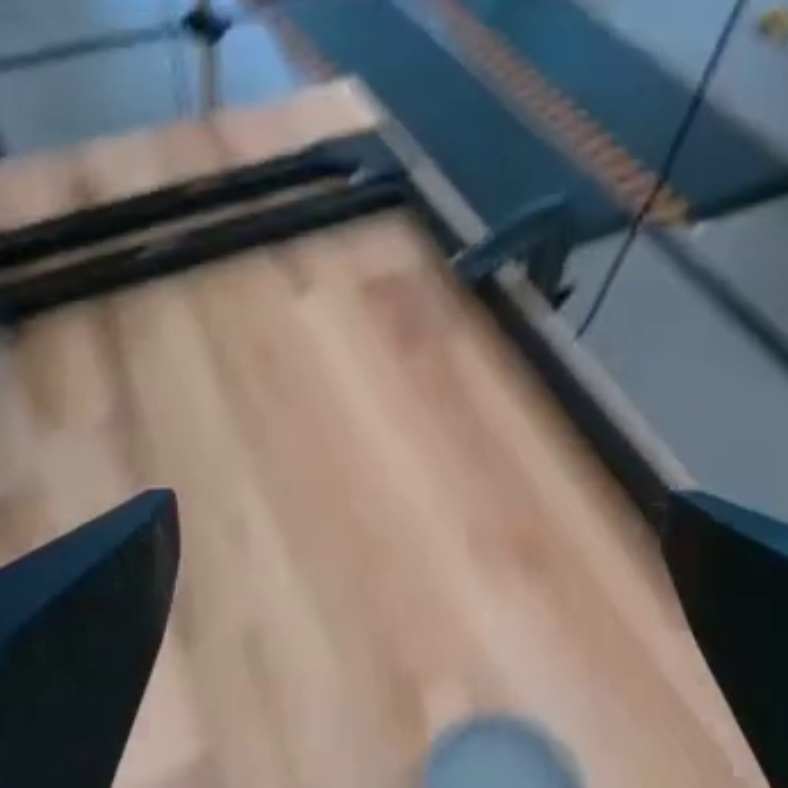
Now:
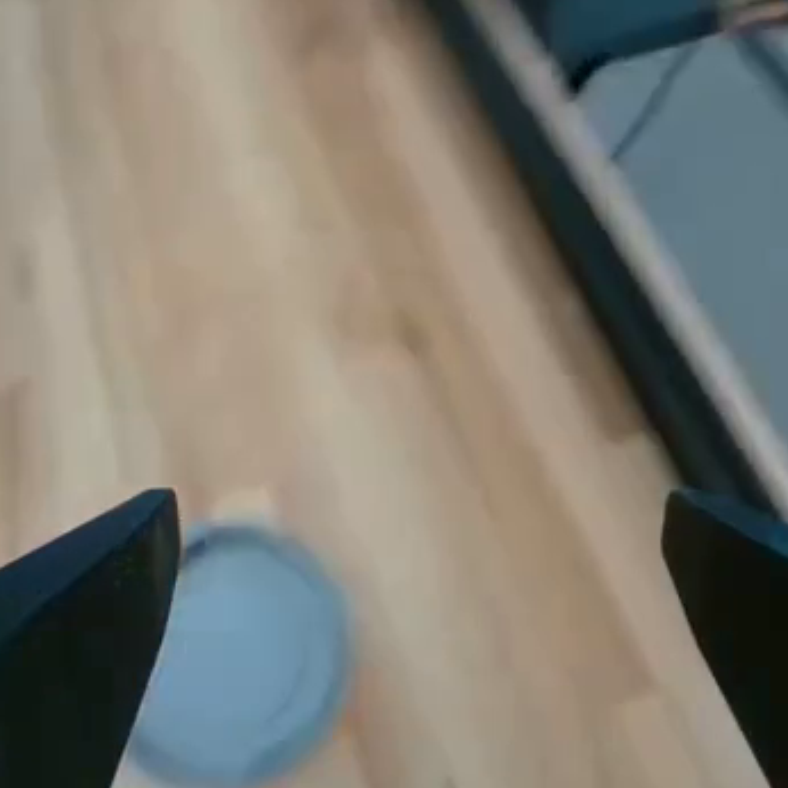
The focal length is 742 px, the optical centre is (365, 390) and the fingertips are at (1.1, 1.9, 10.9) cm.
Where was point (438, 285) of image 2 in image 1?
[542, 516]
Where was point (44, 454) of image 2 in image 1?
[287, 678]
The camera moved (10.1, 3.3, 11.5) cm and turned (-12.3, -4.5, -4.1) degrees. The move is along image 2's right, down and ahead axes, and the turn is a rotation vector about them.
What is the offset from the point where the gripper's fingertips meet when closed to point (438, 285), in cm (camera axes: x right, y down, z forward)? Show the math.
In image 1: (542, 516)
Lens distortion: small
With the camera's turn undone = (542, 516) rotated by (12.3, 4.5, 4.1) degrees = (598, 371)
Parallax in x = 598 - 438 = 160 px
Pixels from centre = 598 - 365 = 233 px
Depth = (focal length × move right - pixels from centre × move ahead) / parallax = (742 × 10.1 - 233 × 11.5) / 160 = (7494.2 - 2679.5) / 160 = 4814.7 / 160 = 30.1 cm
Right of the camera = (x - centre x) × depth / focal length = (438 - 365) × 30.1 / 742 = 3.0 cm
Down from the camera = (y - centre y) × depth / focal length = (285 - 390) × 30.1 / 742 = -4.3 cm
From the fingertips = (right, down, depth) - fingertips = (3.0, -4.3, 30.1) - (1.1, 1.9, 10.9) = (1.9, -6.2, 19.2) cm
Is that point where the fingertips would close? no
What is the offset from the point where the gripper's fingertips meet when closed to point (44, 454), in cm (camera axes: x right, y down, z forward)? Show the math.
In image 1: (287, 678)
Lens distortion: small
With the camera's turn undone = (287, 678) rotated by (12.3, 4.5, 4.1) degrees = (335, 502)
Parallax in x = 335 - 44 = 291 px
Pixels from centre = 335 - 365 = -30 px
Depth = (focal length × move right - pixels from centre × move ahead) / parallax = (742 × 10.1 - (-30) × 11.5) / 291 = (7494.2 - (-345)) / 291 = 7839.2 / 291 = 26.9 cm
Right of the camera = (x - centre x) × depth / focal length = (44 - 365) × 26.9 / 742 = -11.6 cm
Down from the camera = (y - centre y) × depth / focal length = (454 - 390) × 26.9 / 742 = 2.3 cm
From the fingertips = (right, down, depth) - fingertips = (-11.6, 2.3, 26.9) - (1.1, 1.9, 10.9) = (-12.7, 0.4, 16.0) cm
Is that point where the fingertips would close? no
